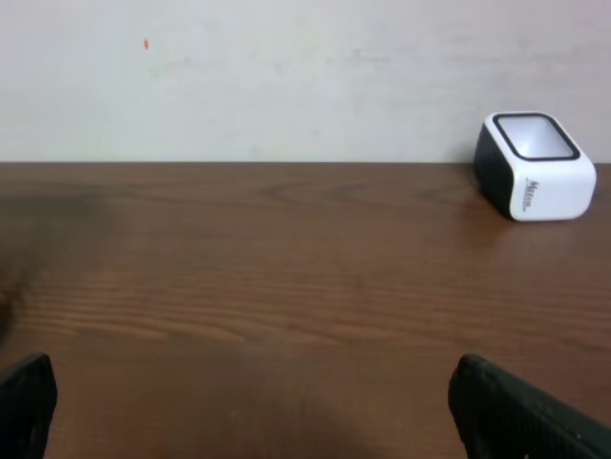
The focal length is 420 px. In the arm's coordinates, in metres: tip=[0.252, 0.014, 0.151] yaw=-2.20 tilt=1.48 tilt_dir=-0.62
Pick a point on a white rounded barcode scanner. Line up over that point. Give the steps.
White rounded barcode scanner: pixel (535, 171)
Where the gripper would land: below the image
Error right in the image ≈ 0.287 m
Error up in the image ≈ 0.325 m
Image right, in the arm's axes = (cos(yaw), sin(yaw)) = (cos(-2.20), sin(-2.20)) = (-0.589, -0.808)
Image up, in the arm's axes = (-sin(yaw), cos(yaw)) = (0.808, -0.589)
Move = error right × image right + error up × image up = 0.287 × (-0.589, -0.808) + 0.325 × (0.808, -0.589) = (0.094, -0.423) m
Target = tip + move = (0.252, 0.014) + (0.094, -0.423) = (0.346, -0.409) m
Distance to move = √(0.094² + (-0.423)²) = 0.433 m
Lined up before the move (within 0.02 m)? 0.433 ≥ 0.02, so no
